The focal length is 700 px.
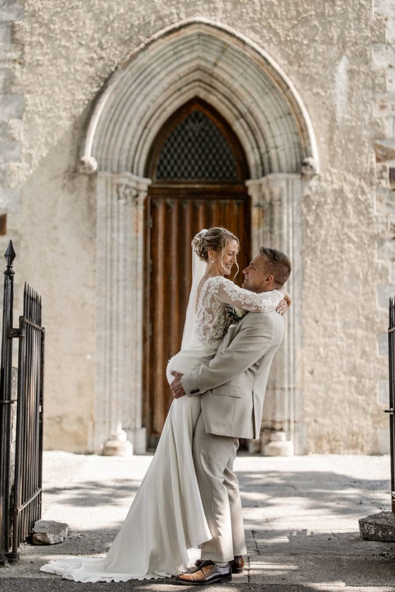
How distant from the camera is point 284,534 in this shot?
4485mm

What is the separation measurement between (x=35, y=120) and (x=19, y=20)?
120 cm

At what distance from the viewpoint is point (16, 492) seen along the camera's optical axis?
3756 millimetres

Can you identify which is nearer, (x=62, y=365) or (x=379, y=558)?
(x=379, y=558)

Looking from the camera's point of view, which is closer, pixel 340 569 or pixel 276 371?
pixel 340 569

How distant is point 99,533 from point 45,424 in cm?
360

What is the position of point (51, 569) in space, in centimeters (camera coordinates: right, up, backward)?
(-75, -140, -356)

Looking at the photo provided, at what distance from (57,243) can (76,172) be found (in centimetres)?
86

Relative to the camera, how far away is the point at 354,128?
8.21 meters

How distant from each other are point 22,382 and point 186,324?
0.99 metres

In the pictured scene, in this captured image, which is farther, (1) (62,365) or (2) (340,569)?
(1) (62,365)

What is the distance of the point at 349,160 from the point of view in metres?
8.21

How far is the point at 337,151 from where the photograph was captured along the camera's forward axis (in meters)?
8.22

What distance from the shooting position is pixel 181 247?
8619 mm

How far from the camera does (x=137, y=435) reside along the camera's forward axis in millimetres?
8044

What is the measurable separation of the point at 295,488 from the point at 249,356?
2.95 metres

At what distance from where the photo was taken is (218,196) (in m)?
8.71

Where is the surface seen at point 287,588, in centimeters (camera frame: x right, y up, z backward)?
(43, -141, -335)

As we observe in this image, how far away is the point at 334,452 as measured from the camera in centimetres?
796

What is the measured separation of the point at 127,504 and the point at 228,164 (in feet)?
15.9

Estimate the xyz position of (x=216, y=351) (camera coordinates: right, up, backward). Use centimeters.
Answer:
(10, -29, -366)
